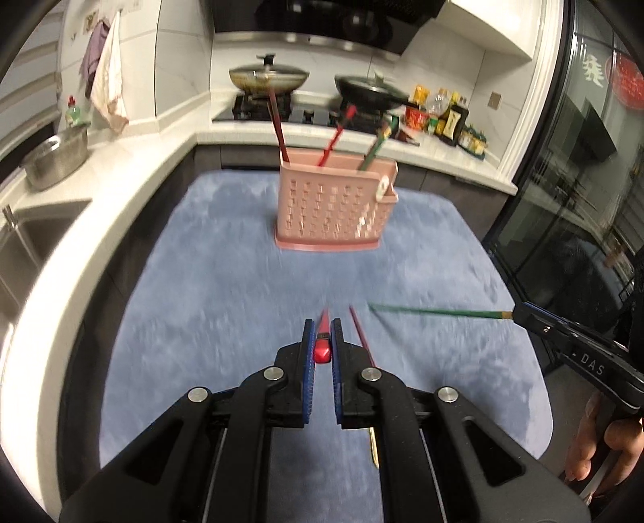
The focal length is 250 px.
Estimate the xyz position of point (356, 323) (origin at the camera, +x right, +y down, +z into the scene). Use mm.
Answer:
(45, 83, 324)

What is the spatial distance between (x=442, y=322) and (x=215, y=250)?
1.234 feet

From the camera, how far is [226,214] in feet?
1.424

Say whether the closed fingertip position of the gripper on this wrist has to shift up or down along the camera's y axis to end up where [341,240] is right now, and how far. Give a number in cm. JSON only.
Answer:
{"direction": "up", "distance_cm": 7.0}

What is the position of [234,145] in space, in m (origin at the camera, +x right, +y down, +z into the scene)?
(-0.270, -0.357, 0.665)

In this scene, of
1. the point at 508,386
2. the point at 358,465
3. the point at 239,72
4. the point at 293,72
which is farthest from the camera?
the point at 293,72

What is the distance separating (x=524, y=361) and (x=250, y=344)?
460mm

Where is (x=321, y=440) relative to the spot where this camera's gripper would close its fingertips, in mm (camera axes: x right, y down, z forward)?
(-1, 158, 85)

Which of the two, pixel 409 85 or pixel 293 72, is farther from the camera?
pixel 409 85

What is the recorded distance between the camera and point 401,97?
77.5cm

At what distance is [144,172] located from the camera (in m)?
0.403

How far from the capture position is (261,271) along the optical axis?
360mm

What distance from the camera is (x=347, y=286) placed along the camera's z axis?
369 mm

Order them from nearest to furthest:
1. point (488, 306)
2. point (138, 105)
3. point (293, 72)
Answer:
point (488, 306) → point (138, 105) → point (293, 72)

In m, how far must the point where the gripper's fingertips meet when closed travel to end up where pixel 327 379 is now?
0.172

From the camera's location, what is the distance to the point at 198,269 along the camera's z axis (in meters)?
0.340

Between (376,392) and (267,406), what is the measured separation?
0.033m

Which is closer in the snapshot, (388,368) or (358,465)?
(358,465)

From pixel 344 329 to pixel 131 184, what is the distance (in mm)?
477

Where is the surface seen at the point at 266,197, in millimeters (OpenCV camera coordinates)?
(-115, -131, 489)

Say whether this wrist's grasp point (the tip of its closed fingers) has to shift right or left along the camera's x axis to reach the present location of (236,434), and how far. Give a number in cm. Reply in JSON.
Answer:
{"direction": "left", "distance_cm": 2.0}

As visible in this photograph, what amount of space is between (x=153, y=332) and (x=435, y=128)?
1351 mm

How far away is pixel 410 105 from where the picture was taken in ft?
2.098

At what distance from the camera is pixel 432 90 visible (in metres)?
1.031

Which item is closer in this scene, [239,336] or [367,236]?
[239,336]

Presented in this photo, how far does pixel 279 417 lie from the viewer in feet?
0.198

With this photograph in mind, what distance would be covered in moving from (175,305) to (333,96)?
3.931 ft
